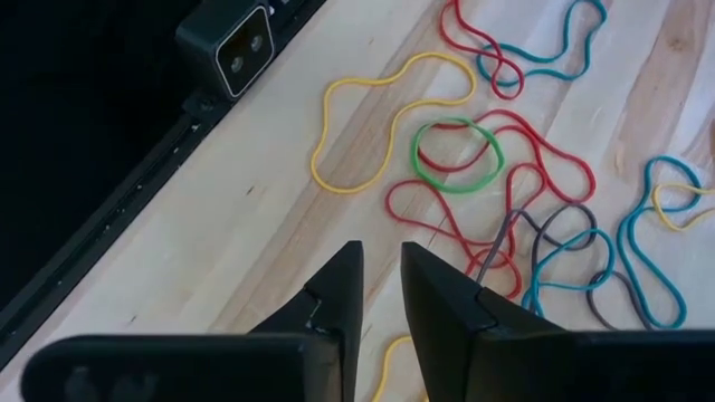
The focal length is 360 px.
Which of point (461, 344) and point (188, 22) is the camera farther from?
point (188, 22)
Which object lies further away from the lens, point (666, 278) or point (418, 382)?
point (666, 278)
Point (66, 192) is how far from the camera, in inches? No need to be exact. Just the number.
8
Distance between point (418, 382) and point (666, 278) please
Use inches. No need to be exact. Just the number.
7
